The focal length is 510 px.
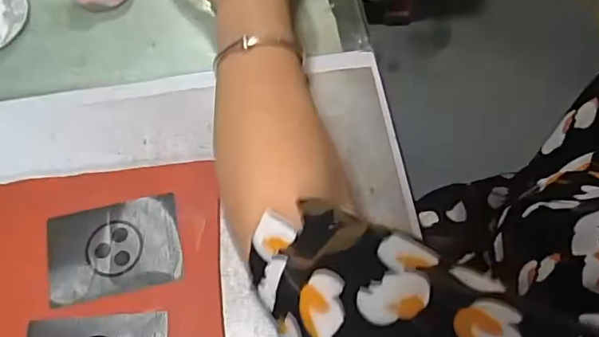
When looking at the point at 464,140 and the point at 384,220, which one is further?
the point at 464,140

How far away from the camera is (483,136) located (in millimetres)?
1324

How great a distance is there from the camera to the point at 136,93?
15.83 inches

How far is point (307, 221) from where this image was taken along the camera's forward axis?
0.22 meters

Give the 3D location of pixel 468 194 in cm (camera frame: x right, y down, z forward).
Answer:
(15.7, 2.4, 47.8)

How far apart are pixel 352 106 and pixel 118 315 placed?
0.720 feet

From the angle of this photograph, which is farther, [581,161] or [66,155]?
[66,155]

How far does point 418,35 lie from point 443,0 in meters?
0.10

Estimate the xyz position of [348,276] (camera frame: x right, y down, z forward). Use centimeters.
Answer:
(1.9, 4.2, 20.0)

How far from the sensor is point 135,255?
0.34 meters

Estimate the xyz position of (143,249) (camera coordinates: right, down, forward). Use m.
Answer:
(-0.104, 0.054, 0.343)

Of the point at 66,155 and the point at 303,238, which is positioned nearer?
the point at 303,238

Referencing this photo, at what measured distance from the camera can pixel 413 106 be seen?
1325mm

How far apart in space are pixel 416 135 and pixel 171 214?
106.4cm

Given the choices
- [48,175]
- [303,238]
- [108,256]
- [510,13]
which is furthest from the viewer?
[510,13]

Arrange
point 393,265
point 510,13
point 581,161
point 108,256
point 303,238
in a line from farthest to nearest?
point 510,13 → point 108,256 → point 581,161 → point 303,238 → point 393,265

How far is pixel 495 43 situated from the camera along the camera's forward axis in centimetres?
131.8

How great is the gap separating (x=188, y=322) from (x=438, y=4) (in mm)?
1187

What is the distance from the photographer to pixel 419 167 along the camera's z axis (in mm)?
1339

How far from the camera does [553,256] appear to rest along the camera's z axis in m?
0.21

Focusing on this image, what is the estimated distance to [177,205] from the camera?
1.164 feet

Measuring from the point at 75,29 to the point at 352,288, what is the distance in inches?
14.11

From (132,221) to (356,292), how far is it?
20.7cm
